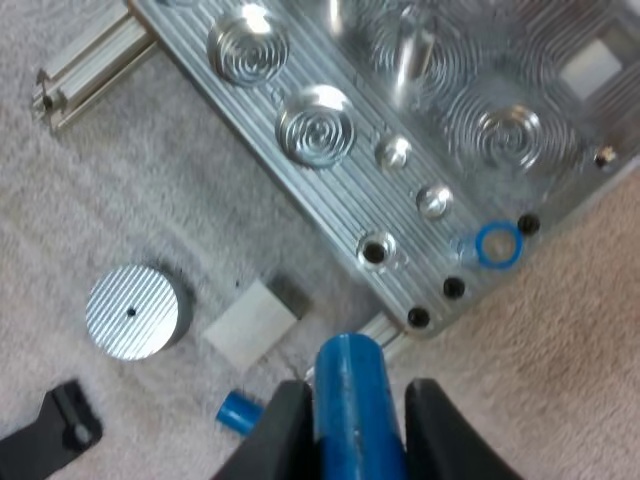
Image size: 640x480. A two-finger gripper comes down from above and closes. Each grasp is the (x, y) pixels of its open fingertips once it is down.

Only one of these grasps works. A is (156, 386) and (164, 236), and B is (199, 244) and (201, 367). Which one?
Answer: A

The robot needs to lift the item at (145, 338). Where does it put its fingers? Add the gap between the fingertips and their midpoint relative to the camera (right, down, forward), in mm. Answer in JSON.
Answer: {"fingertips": [[136, 249], [155, 371]], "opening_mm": 70, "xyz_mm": [-104, 34, 348]}

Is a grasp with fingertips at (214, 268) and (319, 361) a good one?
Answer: Yes

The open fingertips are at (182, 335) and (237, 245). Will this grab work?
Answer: No

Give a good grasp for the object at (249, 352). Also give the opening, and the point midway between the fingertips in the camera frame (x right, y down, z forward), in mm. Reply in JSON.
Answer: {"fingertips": [[226, 289], [291, 355]], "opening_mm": 52, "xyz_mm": [-38, 41, 341]}

